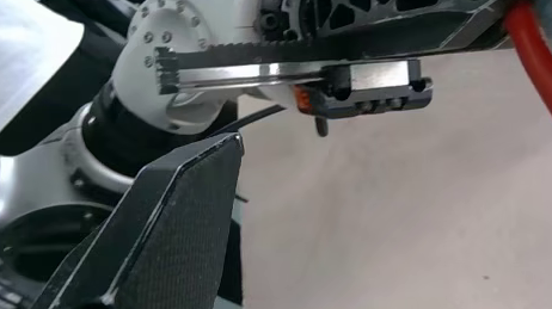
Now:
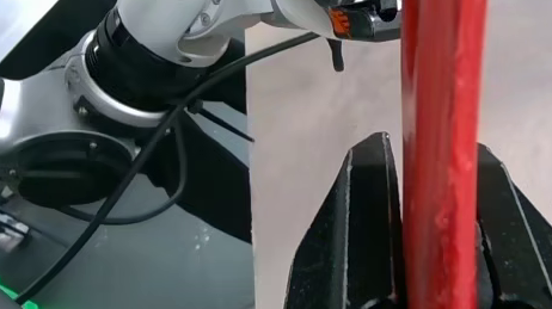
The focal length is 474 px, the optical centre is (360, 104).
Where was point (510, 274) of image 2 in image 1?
on the gripper
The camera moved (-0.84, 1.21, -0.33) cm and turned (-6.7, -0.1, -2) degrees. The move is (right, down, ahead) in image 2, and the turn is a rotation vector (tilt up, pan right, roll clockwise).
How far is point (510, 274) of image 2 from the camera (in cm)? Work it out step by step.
Match in image 1: it moves with the camera, so can't triangulate
Depth by eye ≈ 6.1 cm
